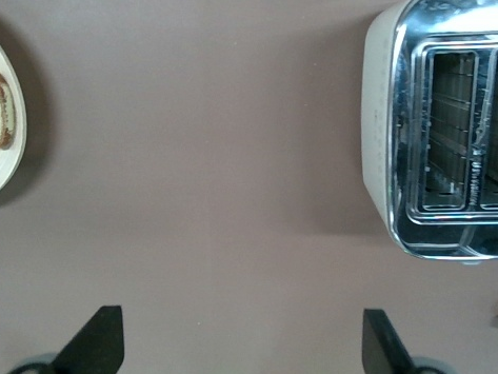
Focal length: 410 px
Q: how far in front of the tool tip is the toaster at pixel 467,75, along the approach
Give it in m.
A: roughly 0.201 metres
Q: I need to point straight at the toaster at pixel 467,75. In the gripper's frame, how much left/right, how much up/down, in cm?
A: right by 18.2 centimetres, up by 11.8 centimetres
